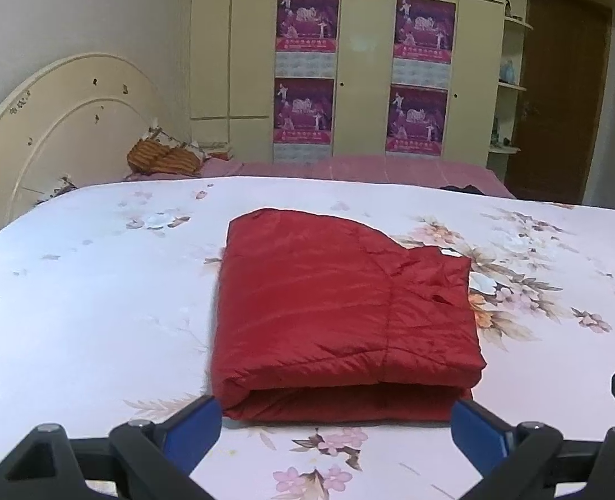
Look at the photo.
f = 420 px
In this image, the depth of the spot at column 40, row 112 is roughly 117.0 cm.
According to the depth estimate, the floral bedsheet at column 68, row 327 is 42.0 cm from the camera.
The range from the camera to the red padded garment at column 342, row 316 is 32.9 cm.
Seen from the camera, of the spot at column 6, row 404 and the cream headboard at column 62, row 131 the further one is the cream headboard at column 62, row 131.
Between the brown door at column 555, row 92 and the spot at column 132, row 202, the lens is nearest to the spot at column 132, row 202.
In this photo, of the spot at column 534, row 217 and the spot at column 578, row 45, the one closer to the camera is the spot at column 534, row 217.
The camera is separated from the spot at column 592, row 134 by 295.9 cm.
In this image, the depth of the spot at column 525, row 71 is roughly 279.8 cm.
